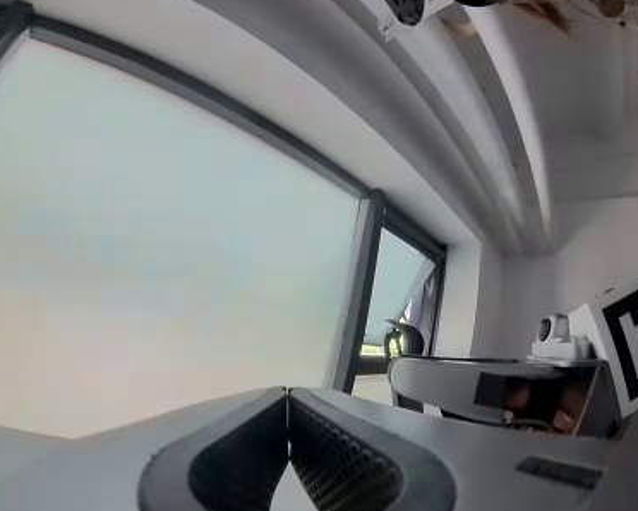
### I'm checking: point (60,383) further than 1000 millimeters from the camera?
No.

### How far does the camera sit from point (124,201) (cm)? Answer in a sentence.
Point (124,201) sits 63.0 centimeters from the camera.

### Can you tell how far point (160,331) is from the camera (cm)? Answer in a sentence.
Point (160,331) lies at roughly 69.0 centimeters from the camera.

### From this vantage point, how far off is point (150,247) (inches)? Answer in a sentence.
The depth of point (150,247) is 26.8 inches.

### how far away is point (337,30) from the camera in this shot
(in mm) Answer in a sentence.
Seen from the camera, point (337,30) lies at a depth of 696 millimeters.

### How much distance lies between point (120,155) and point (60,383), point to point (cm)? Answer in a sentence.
Point (60,383) lies at a distance from point (120,155) of about 70.1 centimeters.

